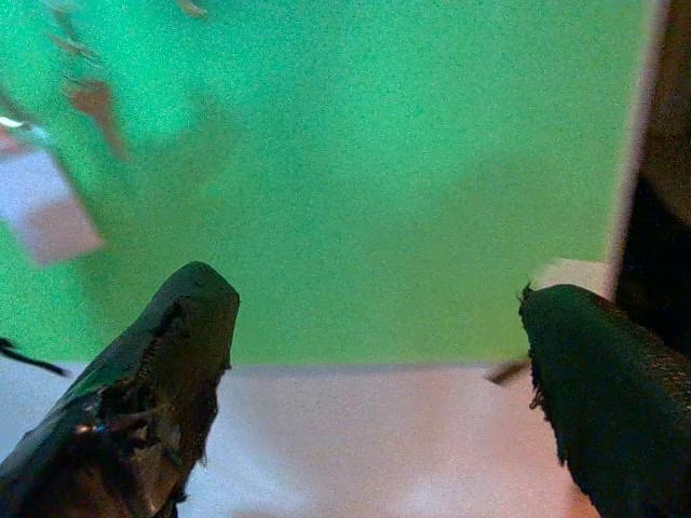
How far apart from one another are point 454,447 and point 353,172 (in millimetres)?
298

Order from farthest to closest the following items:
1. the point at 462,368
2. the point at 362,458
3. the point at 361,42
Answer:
the point at 362,458, the point at 462,368, the point at 361,42

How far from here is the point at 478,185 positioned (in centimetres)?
25.9

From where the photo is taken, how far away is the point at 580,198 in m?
0.253

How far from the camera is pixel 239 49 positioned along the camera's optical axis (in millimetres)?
237

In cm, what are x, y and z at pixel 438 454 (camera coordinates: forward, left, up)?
(43.1, -9.2, -19.8)

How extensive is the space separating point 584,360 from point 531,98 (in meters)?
0.189

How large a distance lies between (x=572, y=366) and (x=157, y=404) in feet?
0.237

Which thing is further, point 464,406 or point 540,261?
point 464,406

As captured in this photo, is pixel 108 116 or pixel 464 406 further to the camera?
pixel 464 406

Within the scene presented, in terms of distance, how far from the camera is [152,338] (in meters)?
0.069

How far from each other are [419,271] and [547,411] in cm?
21.5

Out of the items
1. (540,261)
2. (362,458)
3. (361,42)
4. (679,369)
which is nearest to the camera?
(679,369)

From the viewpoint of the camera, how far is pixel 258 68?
0.242 metres

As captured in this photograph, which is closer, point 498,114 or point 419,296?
point 498,114

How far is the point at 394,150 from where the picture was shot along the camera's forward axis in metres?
0.256

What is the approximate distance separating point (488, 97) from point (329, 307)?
185mm

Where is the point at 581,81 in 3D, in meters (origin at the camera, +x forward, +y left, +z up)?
(0.219, -0.119, 0.089)

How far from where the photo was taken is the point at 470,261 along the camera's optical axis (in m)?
0.291

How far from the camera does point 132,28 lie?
23.4 cm

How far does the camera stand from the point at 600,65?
0.213 m

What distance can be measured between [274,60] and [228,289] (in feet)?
0.603

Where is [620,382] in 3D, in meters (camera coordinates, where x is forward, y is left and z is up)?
(0.069, -0.044, -0.020)
